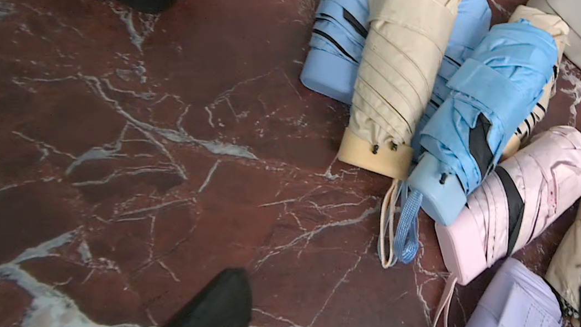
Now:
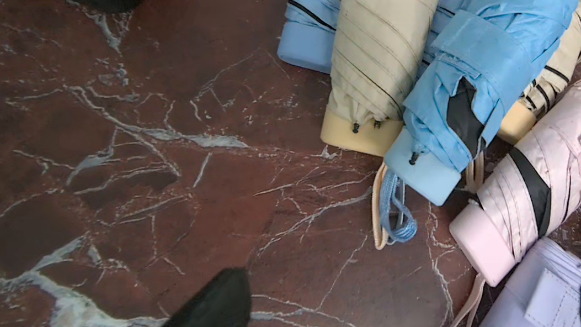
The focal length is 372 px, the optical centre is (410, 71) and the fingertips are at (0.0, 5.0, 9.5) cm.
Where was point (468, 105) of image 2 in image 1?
[484, 137]
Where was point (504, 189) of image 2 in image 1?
[488, 194]
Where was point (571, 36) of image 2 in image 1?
[546, 91]
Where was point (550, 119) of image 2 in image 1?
[530, 149]
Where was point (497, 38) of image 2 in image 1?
[503, 84]
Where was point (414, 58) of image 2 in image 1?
[427, 94]
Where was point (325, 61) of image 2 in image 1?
[346, 87]
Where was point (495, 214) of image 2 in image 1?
[478, 214]
